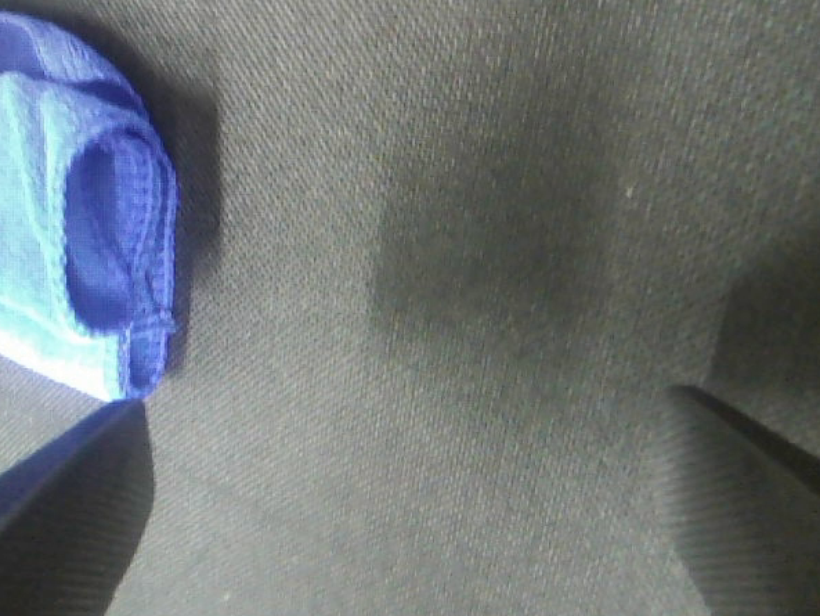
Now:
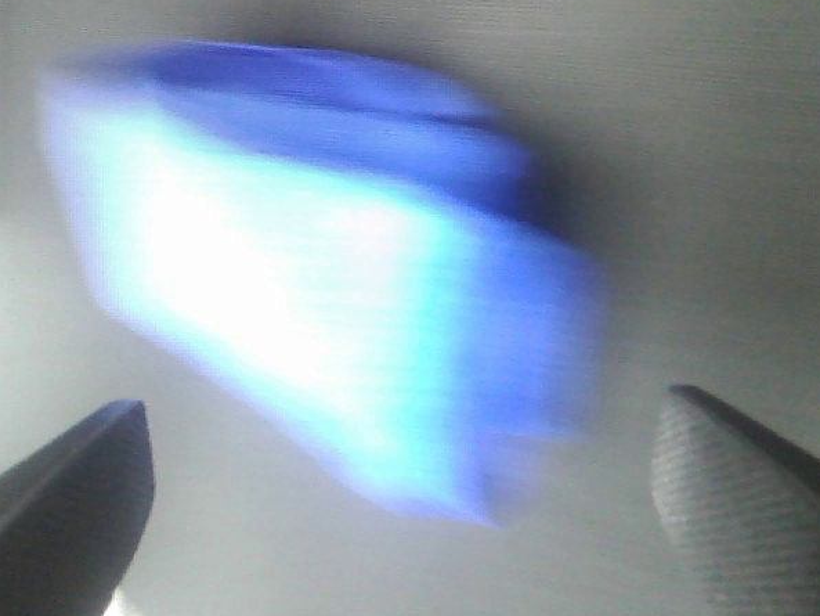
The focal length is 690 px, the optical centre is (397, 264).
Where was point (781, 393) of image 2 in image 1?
[413, 365]
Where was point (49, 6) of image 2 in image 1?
out of view
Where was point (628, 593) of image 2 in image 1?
[301, 582]
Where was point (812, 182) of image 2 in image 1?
[421, 150]
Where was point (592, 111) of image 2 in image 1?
[217, 72]
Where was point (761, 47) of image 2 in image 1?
[366, 6]
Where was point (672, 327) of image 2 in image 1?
[315, 306]
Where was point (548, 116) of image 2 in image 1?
[174, 77]
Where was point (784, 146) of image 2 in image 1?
[395, 112]
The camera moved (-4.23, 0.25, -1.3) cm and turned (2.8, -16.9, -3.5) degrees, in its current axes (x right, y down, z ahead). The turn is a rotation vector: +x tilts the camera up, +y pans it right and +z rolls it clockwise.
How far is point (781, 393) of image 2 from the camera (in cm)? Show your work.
Same point in image 1: (413, 365)
Lens distortion: small
With the camera's turn undone = (413, 365) rotated by (-2.8, 16.9, 3.5) degrees = (617, 413)
Shift in x = 617 − 781 = -164 px
Pixels from centre = 617 − 397 = 220 px
Depth = (focal length × move right − pixels from centre × move ahead) ÷ shift = (690 × (-4.23) − 220 × (-1.3)) ÷ (-164) = (-2918.7 − (-286)) ÷ (-164) = -2632.7 ÷ (-164) = 16.1 cm
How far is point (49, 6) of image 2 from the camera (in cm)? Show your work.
Same point in image 1: out of view, so can't triangulate
Estimated depth ≈ 35.3 cm
